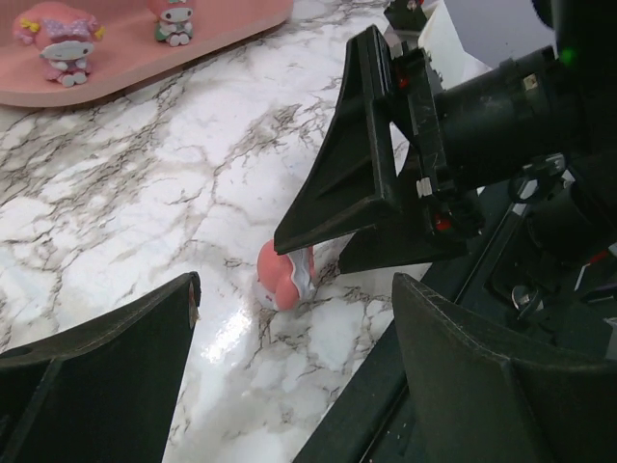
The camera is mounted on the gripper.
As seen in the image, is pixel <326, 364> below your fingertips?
yes
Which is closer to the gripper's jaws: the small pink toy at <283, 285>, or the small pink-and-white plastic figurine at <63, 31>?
the small pink toy
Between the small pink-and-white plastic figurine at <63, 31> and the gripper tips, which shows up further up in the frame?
the small pink-and-white plastic figurine at <63, 31>
